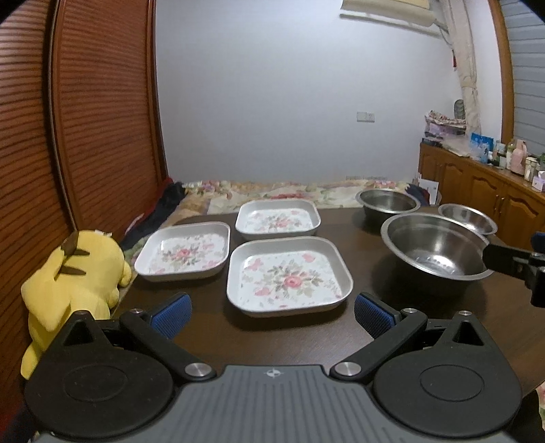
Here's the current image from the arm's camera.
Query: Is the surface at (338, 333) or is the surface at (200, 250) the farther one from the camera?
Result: surface at (200, 250)
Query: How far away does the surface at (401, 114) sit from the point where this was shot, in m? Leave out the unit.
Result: 1.836
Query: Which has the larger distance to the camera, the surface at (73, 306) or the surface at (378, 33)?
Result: surface at (378, 33)
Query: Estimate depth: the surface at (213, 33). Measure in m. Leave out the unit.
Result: 1.564
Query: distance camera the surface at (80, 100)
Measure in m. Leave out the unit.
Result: 0.566
